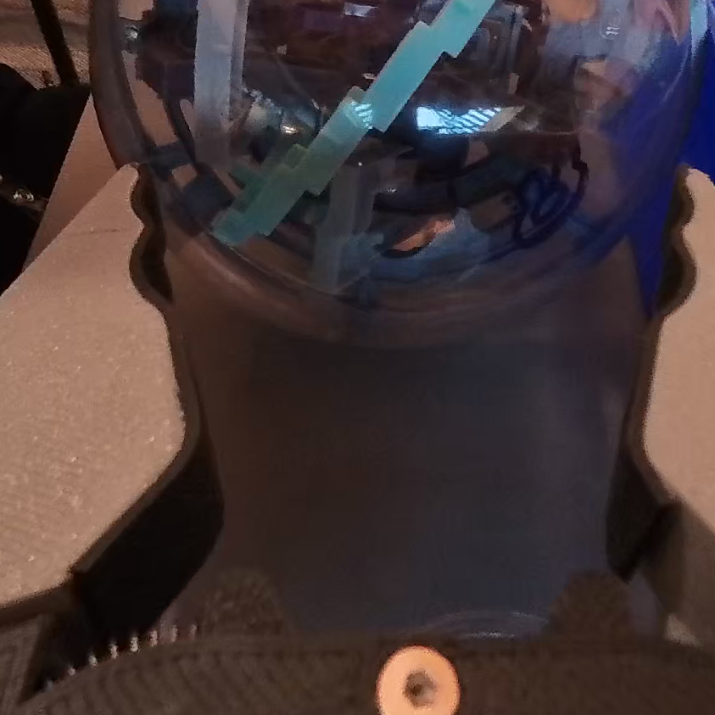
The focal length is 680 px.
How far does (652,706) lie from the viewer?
5.3cm

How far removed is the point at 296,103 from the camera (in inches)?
5.00

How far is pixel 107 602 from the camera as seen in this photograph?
7.0cm

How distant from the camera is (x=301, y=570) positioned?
20.4 centimetres

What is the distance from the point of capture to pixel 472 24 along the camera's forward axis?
0.12 meters

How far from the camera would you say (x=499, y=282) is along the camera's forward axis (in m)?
0.15

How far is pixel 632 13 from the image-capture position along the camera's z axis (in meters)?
0.12

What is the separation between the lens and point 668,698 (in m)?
0.05
